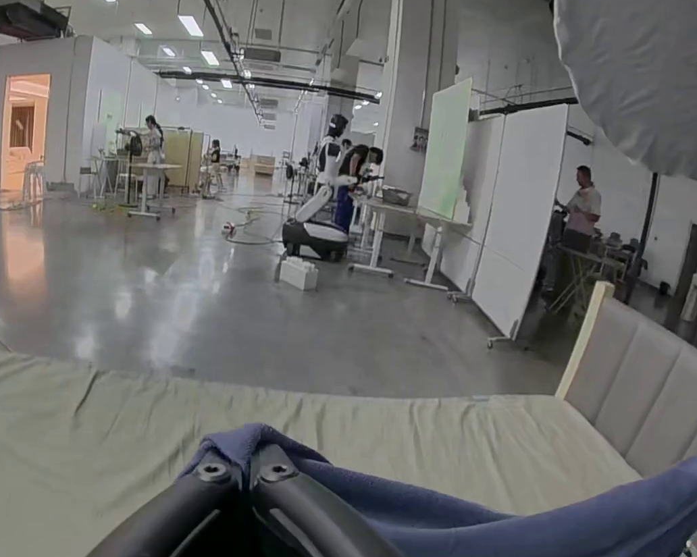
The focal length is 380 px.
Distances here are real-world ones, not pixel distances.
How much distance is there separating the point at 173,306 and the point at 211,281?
0.63 m

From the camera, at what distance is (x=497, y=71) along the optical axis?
19.605 feet

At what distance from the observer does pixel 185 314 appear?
2.24m

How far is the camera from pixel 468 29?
554.9 cm

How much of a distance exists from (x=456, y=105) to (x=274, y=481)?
428.7 centimetres

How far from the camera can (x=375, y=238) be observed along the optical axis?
445.5cm

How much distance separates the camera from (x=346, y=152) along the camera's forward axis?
396.9cm

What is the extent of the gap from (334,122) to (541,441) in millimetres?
3642

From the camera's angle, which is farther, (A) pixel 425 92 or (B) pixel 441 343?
(A) pixel 425 92

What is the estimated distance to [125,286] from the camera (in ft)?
7.95

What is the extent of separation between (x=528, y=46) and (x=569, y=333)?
5.40 metres

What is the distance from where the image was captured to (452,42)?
5.28m

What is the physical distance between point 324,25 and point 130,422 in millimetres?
7858

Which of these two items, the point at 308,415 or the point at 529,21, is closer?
the point at 308,415

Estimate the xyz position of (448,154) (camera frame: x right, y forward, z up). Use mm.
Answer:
(1105, 3928, 1278)

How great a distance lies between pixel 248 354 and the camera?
196.0 cm

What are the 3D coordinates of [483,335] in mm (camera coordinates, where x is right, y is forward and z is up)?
(1088, 2971, -441)

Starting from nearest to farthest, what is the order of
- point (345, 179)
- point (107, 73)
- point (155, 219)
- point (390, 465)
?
point (390, 465), point (345, 179), point (155, 219), point (107, 73)

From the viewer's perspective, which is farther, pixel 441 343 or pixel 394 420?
pixel 441 343

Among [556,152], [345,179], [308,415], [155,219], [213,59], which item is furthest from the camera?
[213,59]

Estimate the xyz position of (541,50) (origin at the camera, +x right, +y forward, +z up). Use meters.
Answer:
(3.911, 6.026, 4.136)

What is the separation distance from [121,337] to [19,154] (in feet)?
19.62

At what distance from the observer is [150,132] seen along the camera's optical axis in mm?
5166
